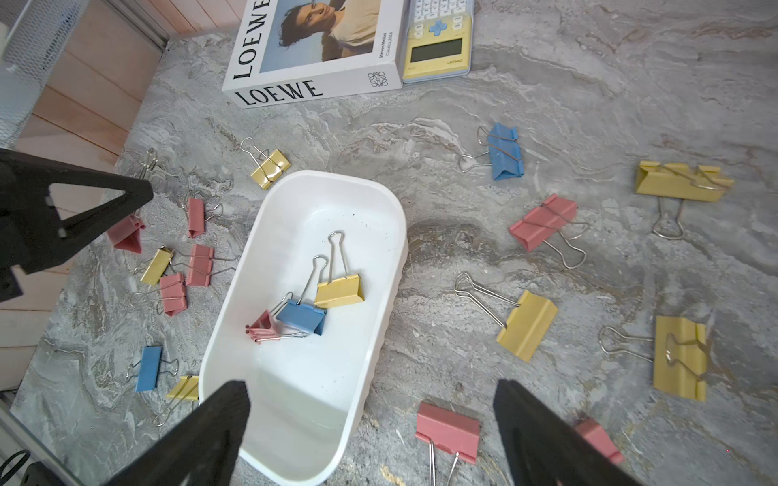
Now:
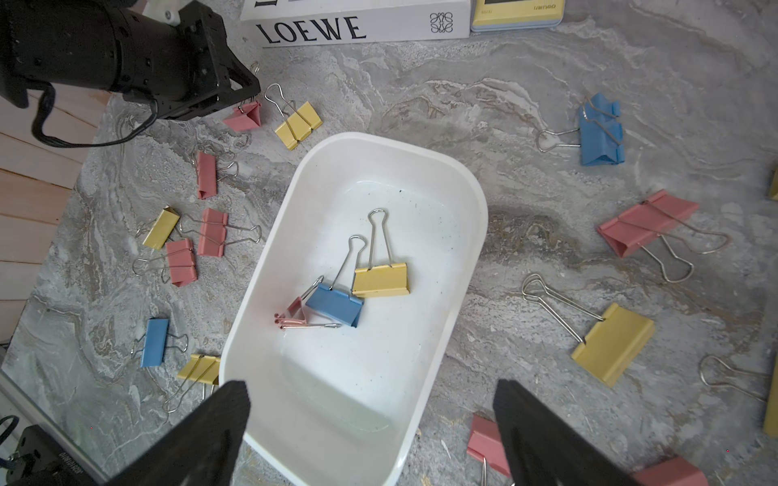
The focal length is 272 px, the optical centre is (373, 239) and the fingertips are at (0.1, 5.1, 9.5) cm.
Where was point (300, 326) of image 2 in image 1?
[272, 338]
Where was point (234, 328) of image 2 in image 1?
[211, 342]
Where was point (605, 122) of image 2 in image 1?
[502, 145]
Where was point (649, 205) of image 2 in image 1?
[546, 207]
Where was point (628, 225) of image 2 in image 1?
[530, 224]
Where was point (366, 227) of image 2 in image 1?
[326, 248]
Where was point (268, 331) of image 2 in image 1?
[244, 345]
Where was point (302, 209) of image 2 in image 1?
[270, 236]
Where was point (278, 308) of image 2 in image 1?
[250, 321]
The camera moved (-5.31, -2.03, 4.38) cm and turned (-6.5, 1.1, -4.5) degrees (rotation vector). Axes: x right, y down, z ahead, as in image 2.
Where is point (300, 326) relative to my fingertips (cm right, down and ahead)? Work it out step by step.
Same point in image 1: (272, 338)
Lens distortion: small
Without the rotation = (272, 338) rotated by (6.5, -1.1, 4.5) degrees = (263, 297)
Shift in x = 263 - 300 = -37 px
Pixels from centre = 263 - 373 = -110 px
Depth = (focal length * move right - pixels from centre * move ahead) / shift = (272 * (-5.31) - (-110) * 4.38) / (-37) = (-1444.32 - (-481.8)) / (-37) = -962.52 / (-37) = 26.0 cm
Right of the camera ≈ -6.9 cm
Down from the camera ≈ 7.7 cm
From the fingertips = (right, down, depth) - fingertips = (-6.9, 7.7, 26.0) - (0.1, 5.1, 9.5) = (-7.0, 2.6, 16.5) cm
Would the fingertips close on that exact spot? no
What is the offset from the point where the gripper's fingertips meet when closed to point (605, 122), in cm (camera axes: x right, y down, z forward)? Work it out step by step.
Same point in image 1: (502, 145)
Lens distortion: small
Without the rotation = (502, 145) rotated by (6.5, -1.1, 4.5) degrees = (510, 121)
Shift in x = 510 - 605 = -95 px
Pixels from centre = 510 - 373 = 137 px
Depth = (focal length * move right - pixels from centre * move ahead) / shift = (272 * (-5.31) - 137 * 4.38) / (-95) = (-1444.32 - 600.06) / (-95) = -2044.38 / (-95) = 21.5 cm
Right of the camera ≈ 18.4 cm
Down from the camera ≈ -8.6 cm
From the fingertips = (right, down, depth) - fingertips = (18.4, -8.6, 21.5) - (0.1, 5.1, 9.5) = (18.3, -13.7, 12.0) cm
Would the fingertips close on that exact spot? no
